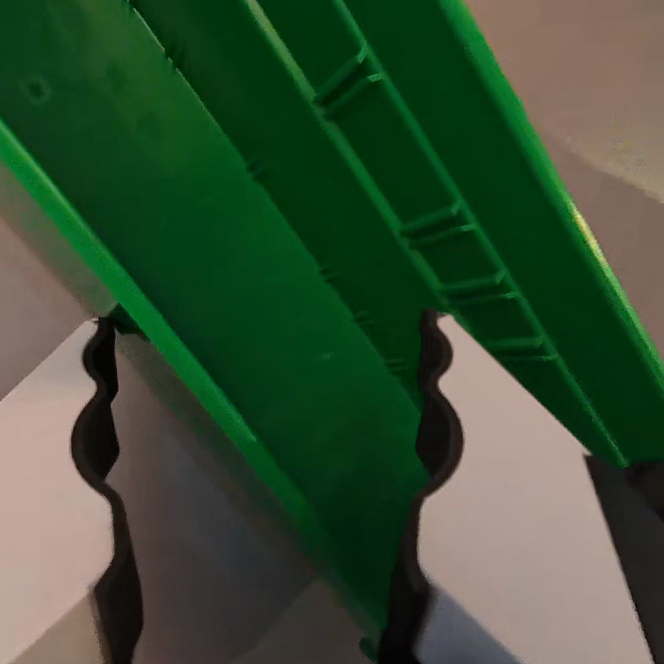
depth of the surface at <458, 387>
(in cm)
Roughly 10.7 cm.
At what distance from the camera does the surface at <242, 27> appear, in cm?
Roughly 17.1 cm.
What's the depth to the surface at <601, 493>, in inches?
Roughly 3.4 in.
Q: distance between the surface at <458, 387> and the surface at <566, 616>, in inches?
Roughly 1.8 in.
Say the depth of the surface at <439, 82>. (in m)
Roughly 0.147 m.
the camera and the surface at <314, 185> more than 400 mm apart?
No.
